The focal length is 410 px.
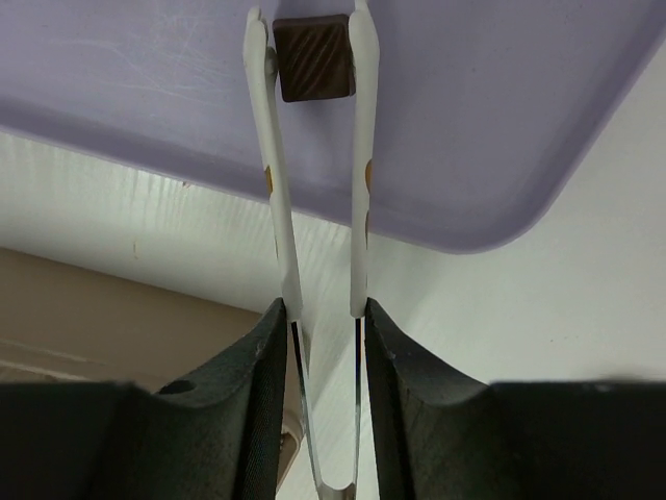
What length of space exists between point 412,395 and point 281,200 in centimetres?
7.8

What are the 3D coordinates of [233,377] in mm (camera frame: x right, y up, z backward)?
(-19, -25, -80)

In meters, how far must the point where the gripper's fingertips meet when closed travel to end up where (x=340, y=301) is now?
0.067

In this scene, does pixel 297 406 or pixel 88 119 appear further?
pixel 297 406

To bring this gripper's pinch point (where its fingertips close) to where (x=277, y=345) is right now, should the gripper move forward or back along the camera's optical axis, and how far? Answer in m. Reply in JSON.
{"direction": "back", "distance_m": 0.049}

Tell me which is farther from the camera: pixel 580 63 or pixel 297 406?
pixel 297 406

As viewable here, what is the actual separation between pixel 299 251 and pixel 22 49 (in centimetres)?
13.3

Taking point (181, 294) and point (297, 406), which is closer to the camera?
point (297, 406)

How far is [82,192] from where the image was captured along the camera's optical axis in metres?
0.182

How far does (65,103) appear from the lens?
0.158 m

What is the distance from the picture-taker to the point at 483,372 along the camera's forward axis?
0.245 m

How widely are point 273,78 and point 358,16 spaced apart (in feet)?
0.103

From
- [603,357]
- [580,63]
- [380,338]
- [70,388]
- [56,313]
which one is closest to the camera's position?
[70,388]

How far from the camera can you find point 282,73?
126mm

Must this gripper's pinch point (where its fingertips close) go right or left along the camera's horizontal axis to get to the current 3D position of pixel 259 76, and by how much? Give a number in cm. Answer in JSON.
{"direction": "left", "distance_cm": 2.0}

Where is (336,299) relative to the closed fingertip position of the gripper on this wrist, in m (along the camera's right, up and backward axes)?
(0.005, -0.005, -0.065)

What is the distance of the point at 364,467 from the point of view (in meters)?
0.303

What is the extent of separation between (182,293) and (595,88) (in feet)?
0.677

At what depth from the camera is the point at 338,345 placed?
233 millimetres

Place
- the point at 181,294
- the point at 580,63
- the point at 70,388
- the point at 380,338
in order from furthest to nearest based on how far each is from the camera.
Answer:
the point at 181,294 → the point at 580,63 → the point at 380,338 → the point at 70,388

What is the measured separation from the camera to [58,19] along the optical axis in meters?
0.142

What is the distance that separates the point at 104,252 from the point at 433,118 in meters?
0.166

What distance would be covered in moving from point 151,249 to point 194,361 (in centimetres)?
5.9

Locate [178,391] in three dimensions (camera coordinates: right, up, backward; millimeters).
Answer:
(-27, -24, -71)

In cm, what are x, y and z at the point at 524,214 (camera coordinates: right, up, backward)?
(8.4, 1.6, -17.6)

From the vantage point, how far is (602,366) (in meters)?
0.241

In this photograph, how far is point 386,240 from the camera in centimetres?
19.3
